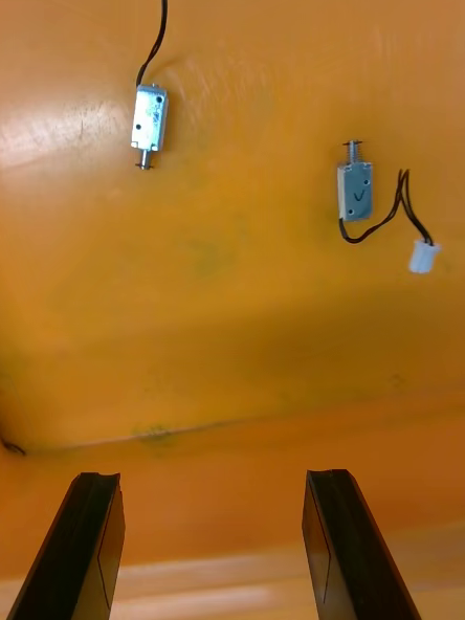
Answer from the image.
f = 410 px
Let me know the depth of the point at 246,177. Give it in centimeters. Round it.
Around 16 centimetres

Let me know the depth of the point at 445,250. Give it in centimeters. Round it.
Around 17 centimetres

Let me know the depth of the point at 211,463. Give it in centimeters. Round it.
Around 18 centimetres

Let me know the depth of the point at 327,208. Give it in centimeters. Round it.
Around 16 centimetres

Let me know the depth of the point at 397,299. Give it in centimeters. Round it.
Around 18 centimetres

